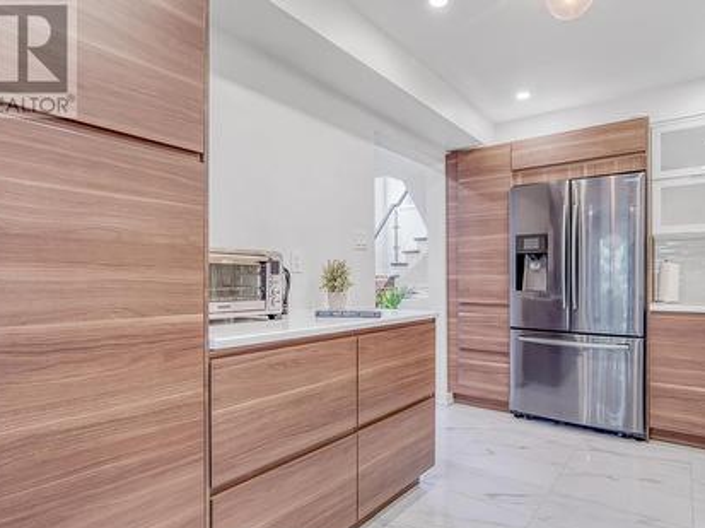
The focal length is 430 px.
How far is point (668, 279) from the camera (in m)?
3.145
